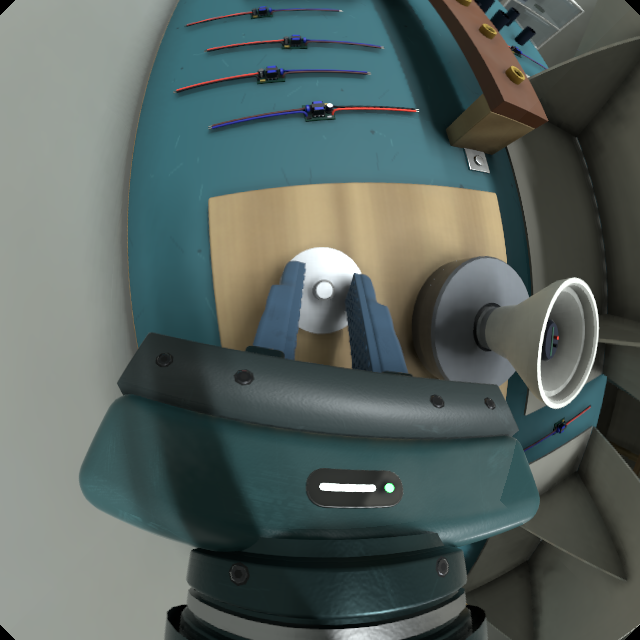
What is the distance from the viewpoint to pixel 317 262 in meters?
0.158

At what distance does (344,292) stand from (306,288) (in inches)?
0.91

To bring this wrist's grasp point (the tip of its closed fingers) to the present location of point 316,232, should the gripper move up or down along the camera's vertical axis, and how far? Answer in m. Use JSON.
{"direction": "up", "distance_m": 0.033}

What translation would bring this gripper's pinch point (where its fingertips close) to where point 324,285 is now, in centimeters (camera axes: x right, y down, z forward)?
(-0.1, 0.2, -0.4)

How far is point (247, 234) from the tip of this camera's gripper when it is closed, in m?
0.058

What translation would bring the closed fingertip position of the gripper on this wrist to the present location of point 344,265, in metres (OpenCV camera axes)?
(0.011, -0.012, 0.008)

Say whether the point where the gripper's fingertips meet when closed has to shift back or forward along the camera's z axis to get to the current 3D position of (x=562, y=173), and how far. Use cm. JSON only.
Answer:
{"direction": "forward", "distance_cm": 3.1}

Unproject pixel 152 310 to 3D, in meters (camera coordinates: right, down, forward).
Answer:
(-0.120, -0.007, 0.164)

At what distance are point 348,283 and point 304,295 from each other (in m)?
0.028

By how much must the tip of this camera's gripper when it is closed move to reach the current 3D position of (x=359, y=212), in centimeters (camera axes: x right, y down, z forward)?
(2.2, -4.7, 0.9)

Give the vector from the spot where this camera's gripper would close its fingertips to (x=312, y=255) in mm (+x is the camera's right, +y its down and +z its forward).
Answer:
(-8, -17, 6)

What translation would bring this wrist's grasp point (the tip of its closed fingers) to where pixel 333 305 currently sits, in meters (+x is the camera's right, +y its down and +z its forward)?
(0.005, 0.013, 0.010)

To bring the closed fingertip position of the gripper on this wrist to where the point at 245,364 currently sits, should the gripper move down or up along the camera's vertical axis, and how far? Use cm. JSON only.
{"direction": "down", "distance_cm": 3.2}

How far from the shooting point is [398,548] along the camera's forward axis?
30 millimetres

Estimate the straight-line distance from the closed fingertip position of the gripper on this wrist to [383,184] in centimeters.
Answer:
8.0

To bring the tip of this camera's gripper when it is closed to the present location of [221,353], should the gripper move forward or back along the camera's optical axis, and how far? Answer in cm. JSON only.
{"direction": "back", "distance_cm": 8.8}

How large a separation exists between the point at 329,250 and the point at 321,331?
0.049 meters

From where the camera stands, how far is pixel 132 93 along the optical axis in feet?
0.432

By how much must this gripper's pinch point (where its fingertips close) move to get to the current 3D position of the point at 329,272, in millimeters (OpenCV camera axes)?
(2, -7, 8)

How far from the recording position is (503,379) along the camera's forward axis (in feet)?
0.491
